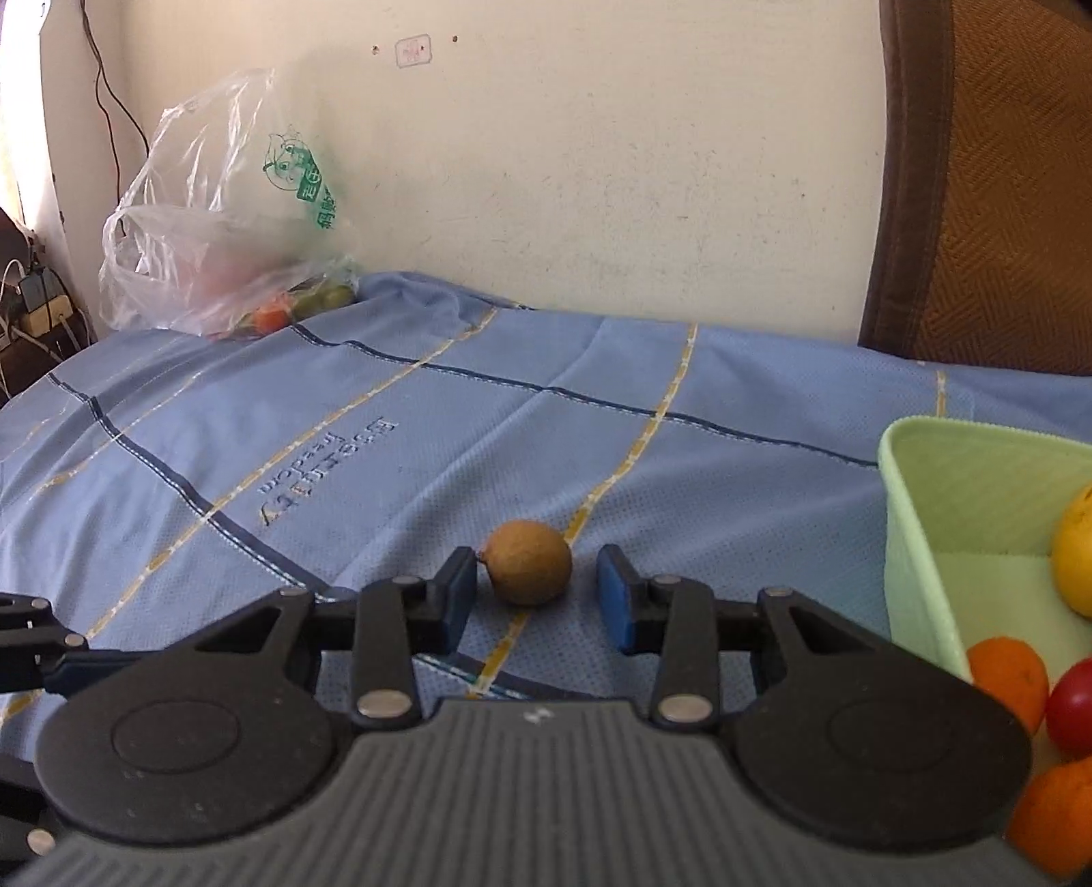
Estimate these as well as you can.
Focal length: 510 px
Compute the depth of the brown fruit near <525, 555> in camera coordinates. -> 5.8 inches.
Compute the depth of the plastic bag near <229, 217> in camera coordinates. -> 12.9 inches.
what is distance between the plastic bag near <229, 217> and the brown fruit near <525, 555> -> 14.7 inches.
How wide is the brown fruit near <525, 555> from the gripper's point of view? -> 1.0 inches.
